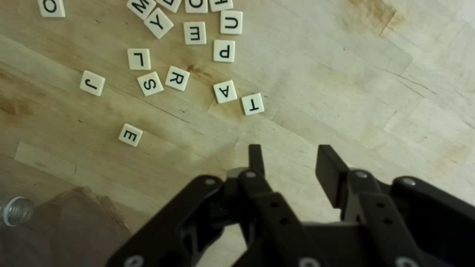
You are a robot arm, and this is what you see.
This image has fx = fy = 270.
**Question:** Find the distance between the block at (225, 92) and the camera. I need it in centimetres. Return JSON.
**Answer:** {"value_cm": 25.6}

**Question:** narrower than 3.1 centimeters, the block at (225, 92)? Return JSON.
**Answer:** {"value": true}

